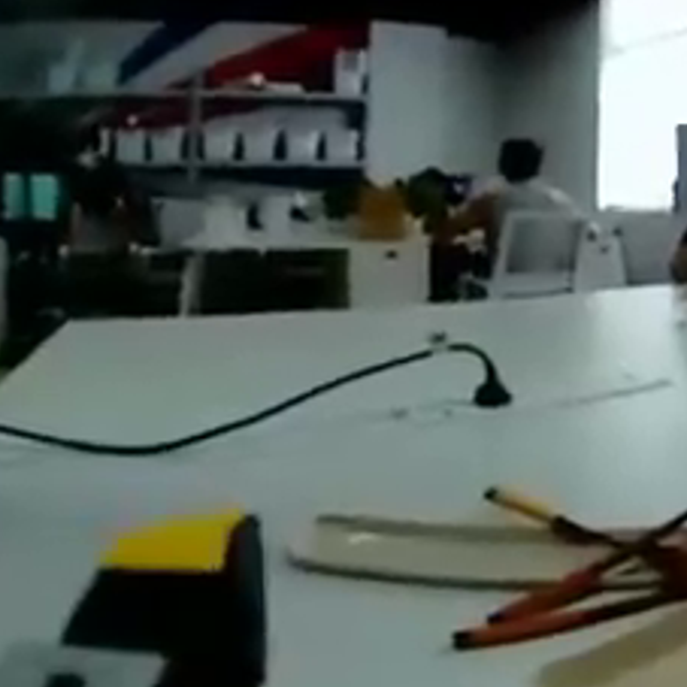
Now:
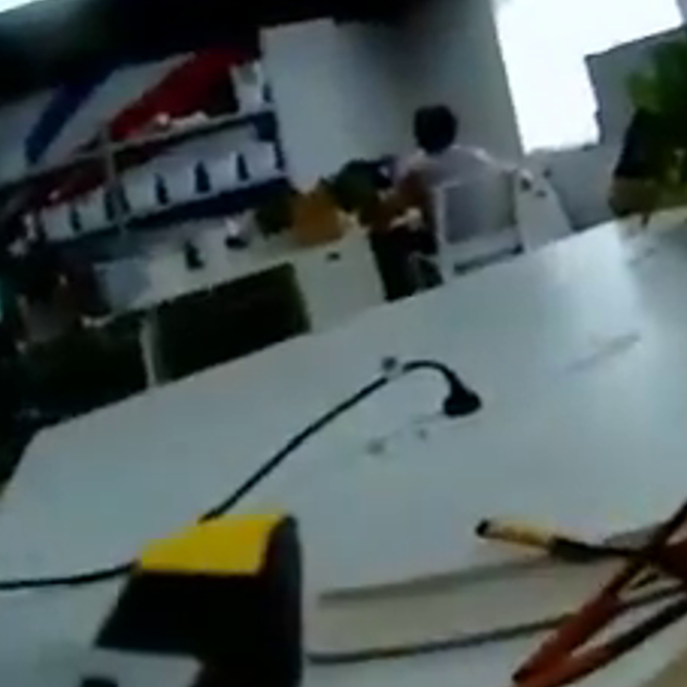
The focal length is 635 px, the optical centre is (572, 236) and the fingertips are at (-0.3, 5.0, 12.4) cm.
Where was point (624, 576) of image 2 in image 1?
[611, 561]
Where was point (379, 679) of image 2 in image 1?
[360, 596]
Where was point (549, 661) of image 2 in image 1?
[524, 613]
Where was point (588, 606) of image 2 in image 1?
[572, 578]
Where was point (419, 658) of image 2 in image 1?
[402, 587]
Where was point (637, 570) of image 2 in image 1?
[623, 559]
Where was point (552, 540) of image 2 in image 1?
[554, 517]
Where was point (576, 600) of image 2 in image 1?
[562, 571]
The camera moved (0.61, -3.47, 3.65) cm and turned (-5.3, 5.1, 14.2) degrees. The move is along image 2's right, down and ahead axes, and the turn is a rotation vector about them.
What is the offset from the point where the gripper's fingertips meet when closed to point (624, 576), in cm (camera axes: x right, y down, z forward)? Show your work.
Same point in image 1: (611, 561)
Lens distortion: too large to triangulate
Estimated depth ~ 27.6 cm
Right of the camera ~ 2.5 cm
Down from the camera ~ 16.6 cm
From the fingertips = (right, down, depth) - fingertips = (2.5, 16.6, 27.6) - (-0.3, 5.0, 12.4) = (2.8, 11.6, 15.2) cm
Between the fingers? no
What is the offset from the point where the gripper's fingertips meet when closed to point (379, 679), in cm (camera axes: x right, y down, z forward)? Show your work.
Same point in image 1: (360, 596)
Lens distortion: too large to triangulate
Estimated depth ~ 24.0 cm
Right of the camera ~ -9.3 cm
Down from the camera ~ 21.4 cm
From the fingertips = (right, down, depth) - fingertips = (-9.3, 21.4, 24.0) - (-0.3, 5.0, 12.4) = (-9.0, 16.4, 11.6) cm
Between the fingers? no
